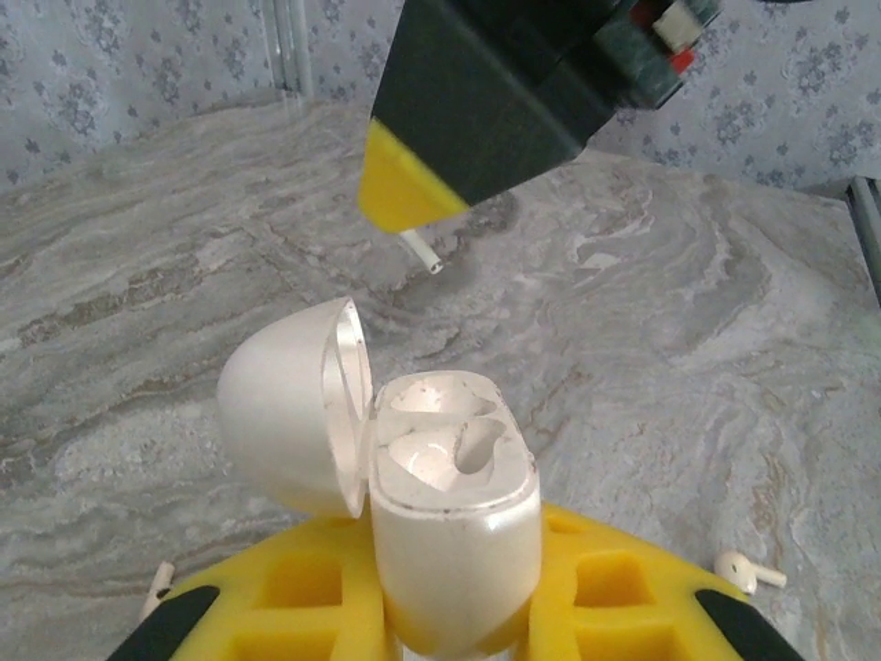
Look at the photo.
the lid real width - 2.0cm
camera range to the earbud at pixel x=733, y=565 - 22.5cm
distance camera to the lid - 6.0cm
